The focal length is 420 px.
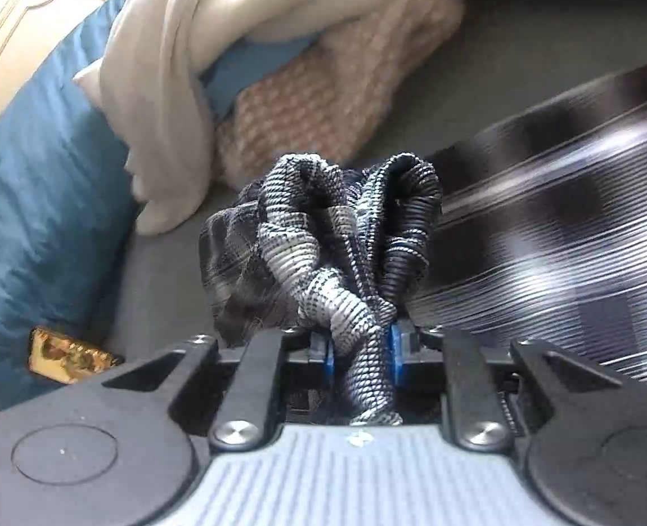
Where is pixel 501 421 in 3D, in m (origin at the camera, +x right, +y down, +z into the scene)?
(0.030, 0.028, 0.064)

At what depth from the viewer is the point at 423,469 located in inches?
2.21

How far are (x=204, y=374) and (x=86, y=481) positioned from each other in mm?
38

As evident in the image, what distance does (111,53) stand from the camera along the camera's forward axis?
30.5cm

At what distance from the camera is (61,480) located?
0.160ft

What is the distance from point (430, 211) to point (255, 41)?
0.680 ft

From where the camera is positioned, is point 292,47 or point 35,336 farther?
point 35,336

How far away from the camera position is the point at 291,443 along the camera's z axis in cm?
6.4

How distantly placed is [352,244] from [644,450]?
9.5 centimetres

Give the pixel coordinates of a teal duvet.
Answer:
(16,200)

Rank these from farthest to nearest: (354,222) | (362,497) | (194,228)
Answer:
(194,228) → (354,222) → (362,497)

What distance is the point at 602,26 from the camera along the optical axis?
0.473 ft

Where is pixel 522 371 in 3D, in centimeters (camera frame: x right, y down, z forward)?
(4.1, 2.4, 7.9)

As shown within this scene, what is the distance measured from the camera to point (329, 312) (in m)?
0.113

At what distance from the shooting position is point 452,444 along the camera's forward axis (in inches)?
2.44

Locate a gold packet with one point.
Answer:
(66,355)

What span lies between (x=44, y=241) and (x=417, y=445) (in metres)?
0.618

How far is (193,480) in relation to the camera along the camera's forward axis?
0.055 meters

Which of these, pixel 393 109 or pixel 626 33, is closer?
pixel 626 33
